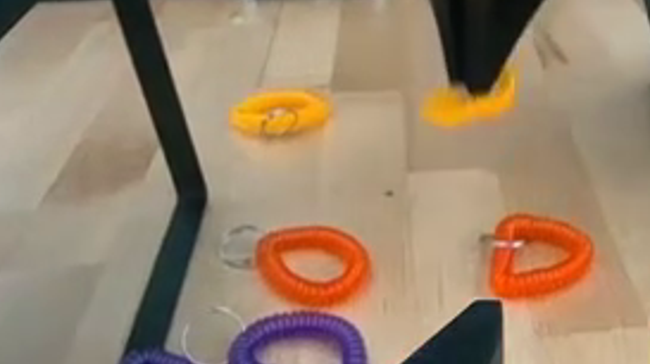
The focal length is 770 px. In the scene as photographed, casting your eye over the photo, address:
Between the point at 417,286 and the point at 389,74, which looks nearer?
the point at 417,286

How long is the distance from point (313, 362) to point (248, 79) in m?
0.267

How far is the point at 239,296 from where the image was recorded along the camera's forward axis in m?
0.349

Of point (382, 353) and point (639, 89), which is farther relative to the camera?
point (639, 89)

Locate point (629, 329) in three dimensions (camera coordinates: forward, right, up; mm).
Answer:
(293, 122, -60)

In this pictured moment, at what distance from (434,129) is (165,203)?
5.94 inches

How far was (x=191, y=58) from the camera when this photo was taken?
1.879ft

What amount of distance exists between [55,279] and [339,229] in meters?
0.126

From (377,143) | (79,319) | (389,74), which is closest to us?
(79,319)

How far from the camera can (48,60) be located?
1.940ft

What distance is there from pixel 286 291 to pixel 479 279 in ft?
0.273

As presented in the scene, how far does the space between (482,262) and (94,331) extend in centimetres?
16.4

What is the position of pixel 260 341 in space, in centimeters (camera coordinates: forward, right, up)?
(31.8, -2.4, -6.3)

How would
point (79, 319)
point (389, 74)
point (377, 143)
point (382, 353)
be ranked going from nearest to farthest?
1. point (382, 353)
2. point (79, 319)
3. point (377, 143)
4. point (389, 74)

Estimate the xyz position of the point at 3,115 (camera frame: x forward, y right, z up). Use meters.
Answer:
(0.526, -0.190, 0.040)

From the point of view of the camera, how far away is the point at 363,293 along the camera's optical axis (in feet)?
1.105

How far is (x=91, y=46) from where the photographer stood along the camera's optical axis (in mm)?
605

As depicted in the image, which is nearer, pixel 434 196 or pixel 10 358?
pixel 10 358

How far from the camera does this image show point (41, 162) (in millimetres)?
471

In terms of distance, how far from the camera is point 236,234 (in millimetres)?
388

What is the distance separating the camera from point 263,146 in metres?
0.457

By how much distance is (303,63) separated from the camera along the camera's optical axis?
546mm

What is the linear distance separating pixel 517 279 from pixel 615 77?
0.218m
